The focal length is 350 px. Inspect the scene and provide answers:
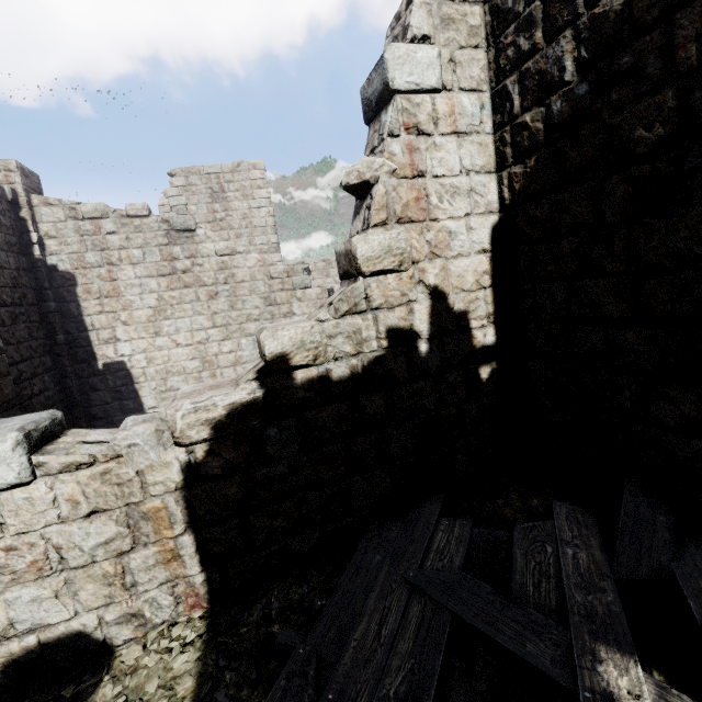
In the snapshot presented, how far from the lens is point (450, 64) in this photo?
4.12 metres

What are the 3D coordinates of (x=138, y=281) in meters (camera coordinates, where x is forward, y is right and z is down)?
(11.29, -6.83, -2.24)

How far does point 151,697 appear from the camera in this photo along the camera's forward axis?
300 cm

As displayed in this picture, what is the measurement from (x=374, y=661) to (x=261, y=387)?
249 centimetres

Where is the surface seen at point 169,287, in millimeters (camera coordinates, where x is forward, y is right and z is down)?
(11578, -5988, -2080)

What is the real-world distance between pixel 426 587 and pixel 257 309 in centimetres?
1086

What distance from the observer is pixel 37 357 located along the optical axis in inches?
380

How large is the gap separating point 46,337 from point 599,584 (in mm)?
13425

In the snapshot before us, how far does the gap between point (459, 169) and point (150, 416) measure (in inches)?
177

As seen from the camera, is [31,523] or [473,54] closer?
[31,523]

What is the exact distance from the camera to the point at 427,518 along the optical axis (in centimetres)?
413

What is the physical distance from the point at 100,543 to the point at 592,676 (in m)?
4.10

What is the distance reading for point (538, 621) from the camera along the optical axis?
262cm

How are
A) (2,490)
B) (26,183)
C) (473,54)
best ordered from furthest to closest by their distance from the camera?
1. (26,183)
2. (473,54)
3. (2,490)

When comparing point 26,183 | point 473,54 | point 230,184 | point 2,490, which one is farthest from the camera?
point 230,184

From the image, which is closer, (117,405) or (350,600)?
(350,600)

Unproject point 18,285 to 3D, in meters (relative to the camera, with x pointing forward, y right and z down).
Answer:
(9.40, -8.91, -1.75)

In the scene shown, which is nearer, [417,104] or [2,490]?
[2,490]

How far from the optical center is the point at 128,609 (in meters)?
3.52

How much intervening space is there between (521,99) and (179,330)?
11.2 metres

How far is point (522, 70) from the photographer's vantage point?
12.7 feet

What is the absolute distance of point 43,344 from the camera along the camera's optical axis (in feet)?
33.0

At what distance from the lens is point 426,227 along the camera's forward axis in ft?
13.9
